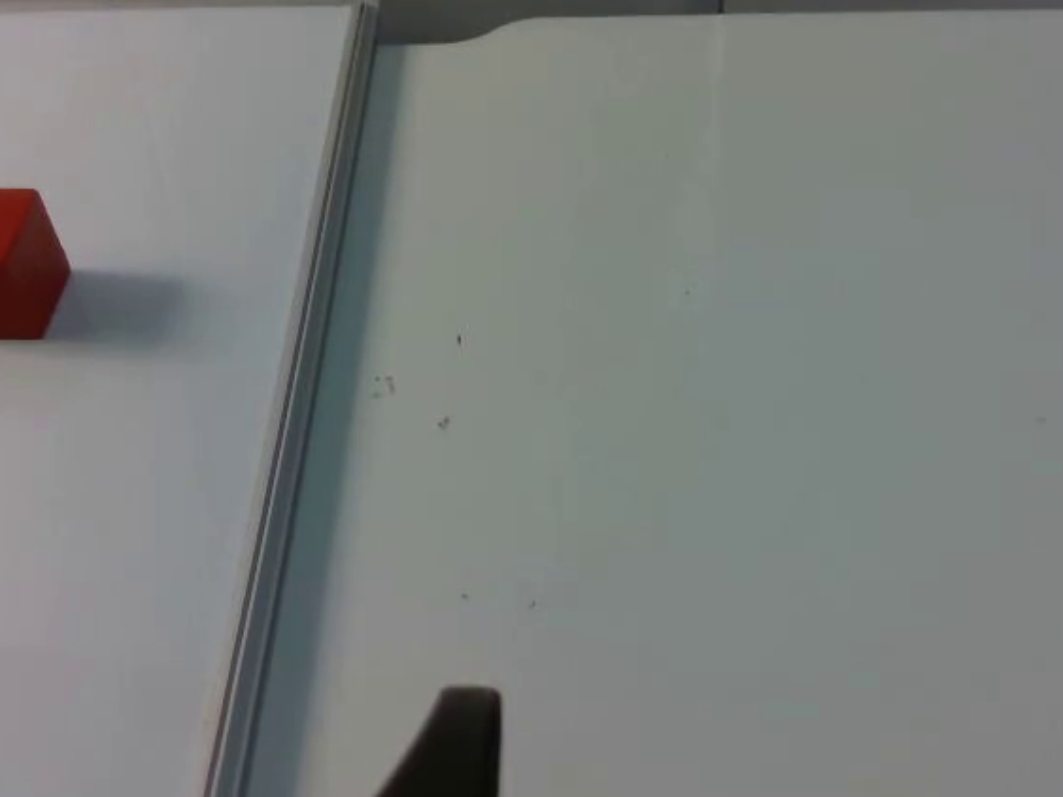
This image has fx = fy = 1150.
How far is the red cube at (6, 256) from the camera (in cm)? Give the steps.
Physical size ≈ 6.7 cm
Opposite edges: (6, 189), (6, 339)
Size in pixels = 339 - 189 = 150 px
Depth = focal length · physical size / size in pixels = 1150 · 6.7 / 150 = 51.4 cm
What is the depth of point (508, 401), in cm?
52.3
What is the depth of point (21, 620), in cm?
44.5
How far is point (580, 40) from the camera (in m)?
0.715
